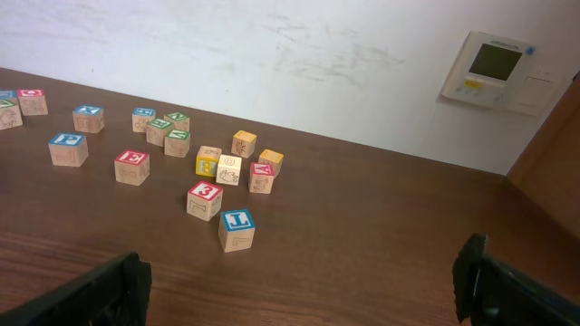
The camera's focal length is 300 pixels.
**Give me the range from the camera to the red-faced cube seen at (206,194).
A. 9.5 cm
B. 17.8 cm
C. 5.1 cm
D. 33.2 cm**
D

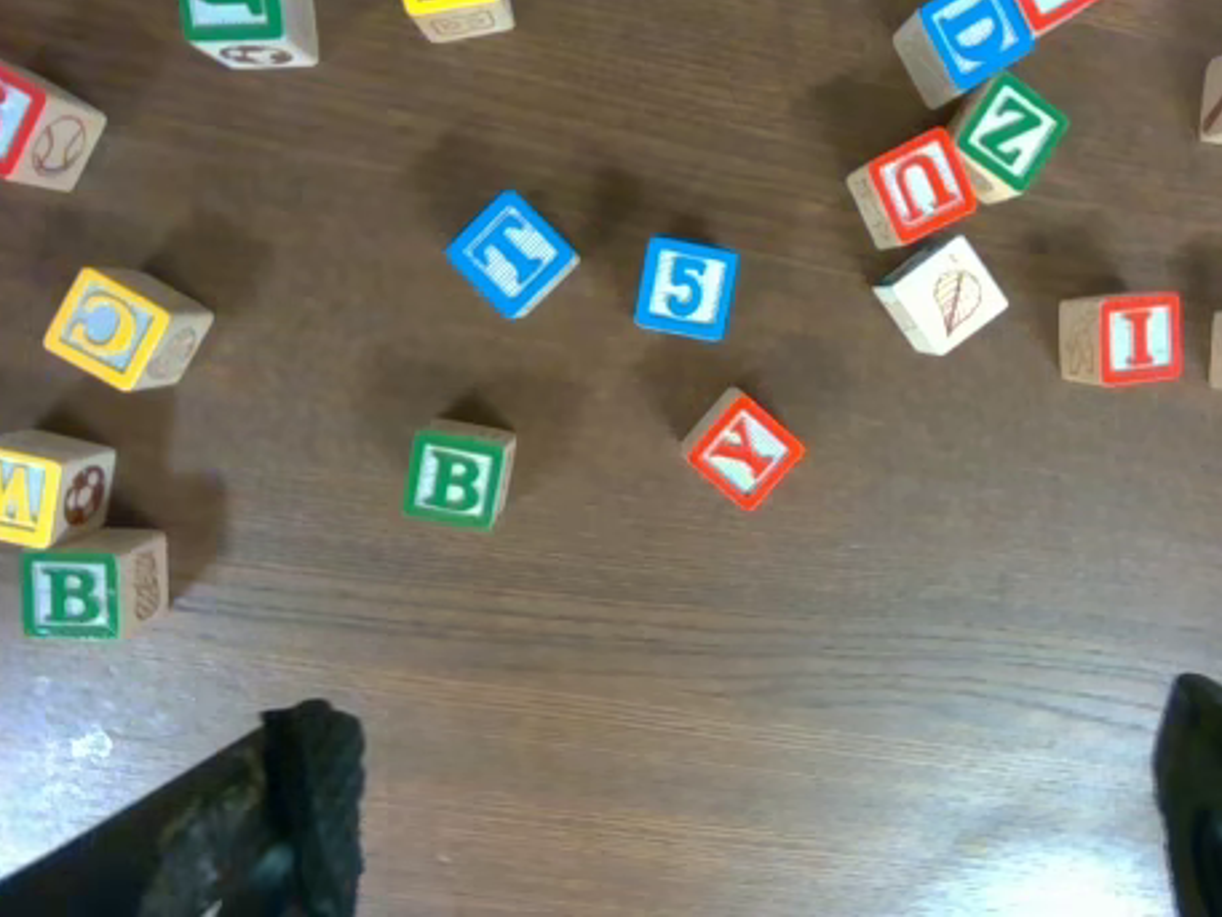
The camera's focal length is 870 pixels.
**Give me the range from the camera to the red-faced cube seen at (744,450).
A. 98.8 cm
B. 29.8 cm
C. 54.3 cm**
B

